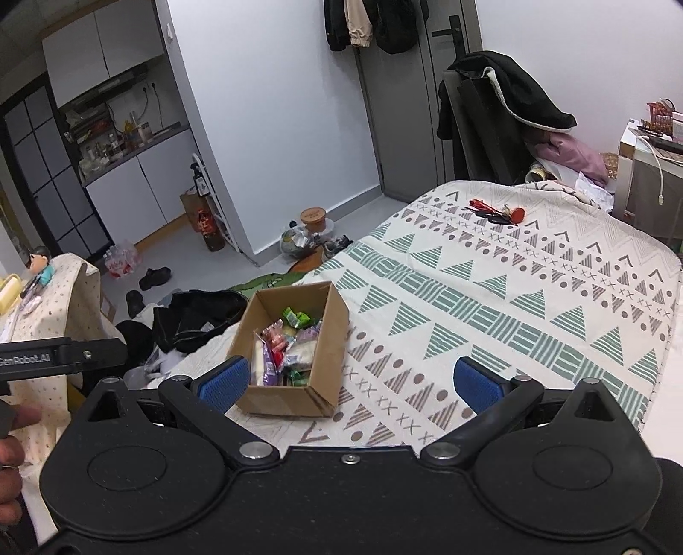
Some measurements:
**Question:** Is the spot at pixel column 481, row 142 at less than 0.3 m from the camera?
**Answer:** nope

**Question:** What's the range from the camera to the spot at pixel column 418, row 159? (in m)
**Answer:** 1.594

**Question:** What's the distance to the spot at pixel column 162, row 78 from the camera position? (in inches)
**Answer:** 80.5

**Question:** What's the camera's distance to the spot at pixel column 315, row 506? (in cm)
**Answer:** 4.2

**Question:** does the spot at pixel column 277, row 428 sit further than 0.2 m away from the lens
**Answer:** yep

